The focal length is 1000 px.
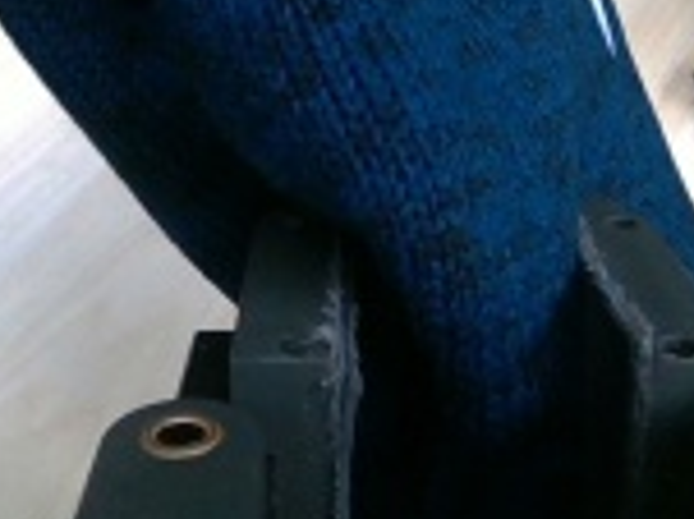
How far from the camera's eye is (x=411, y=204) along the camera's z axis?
87 mm

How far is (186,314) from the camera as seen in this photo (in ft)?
1.141

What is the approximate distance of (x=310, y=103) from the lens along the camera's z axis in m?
0.084

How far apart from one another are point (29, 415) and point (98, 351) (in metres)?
0.030

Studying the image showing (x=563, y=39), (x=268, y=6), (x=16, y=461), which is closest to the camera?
(x=268, y=6)

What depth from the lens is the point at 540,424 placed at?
3.61 inches

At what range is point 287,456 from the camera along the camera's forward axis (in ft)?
0.254

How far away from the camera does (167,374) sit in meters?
0.340

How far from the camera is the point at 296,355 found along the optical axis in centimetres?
7.6

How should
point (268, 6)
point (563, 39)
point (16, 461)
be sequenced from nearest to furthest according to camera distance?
1. point (268, 6)
2. point (563, 39)
3. point (16, 461)

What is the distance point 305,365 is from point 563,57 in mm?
56

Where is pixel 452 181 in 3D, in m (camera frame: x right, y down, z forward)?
(0.009, -0.007, 0.087)

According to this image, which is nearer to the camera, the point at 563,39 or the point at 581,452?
the point at 581,452

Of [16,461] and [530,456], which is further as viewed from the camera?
[16,461]

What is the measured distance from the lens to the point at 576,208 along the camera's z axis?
10.2 cm

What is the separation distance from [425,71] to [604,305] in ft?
0.084

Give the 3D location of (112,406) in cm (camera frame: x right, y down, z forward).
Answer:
(-7.7, 4.8, 33.2)

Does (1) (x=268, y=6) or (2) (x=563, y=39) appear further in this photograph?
(2) (x=563, y=39)

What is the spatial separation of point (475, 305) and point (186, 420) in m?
0.029

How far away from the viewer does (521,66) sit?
9.7cm

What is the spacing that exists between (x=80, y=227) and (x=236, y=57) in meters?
0.279

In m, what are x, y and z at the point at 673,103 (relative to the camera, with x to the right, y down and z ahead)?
(0.142, -0.068, 0.428)

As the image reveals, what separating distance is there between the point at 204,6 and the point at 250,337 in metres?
0.028
